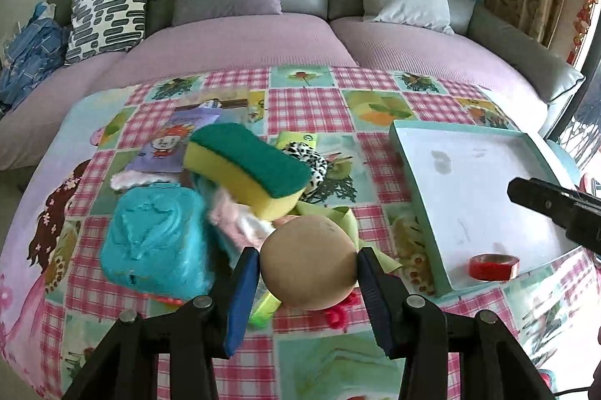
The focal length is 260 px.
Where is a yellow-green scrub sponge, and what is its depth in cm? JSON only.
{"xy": [264, 179], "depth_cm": 17.5}
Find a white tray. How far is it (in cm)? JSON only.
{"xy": [460, 170], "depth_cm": 30.7}
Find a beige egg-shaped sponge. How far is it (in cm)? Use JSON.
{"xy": [307, 258], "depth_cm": 11.4}
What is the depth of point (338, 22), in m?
0.85
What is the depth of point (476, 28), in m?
0.85
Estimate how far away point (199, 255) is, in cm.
15.8
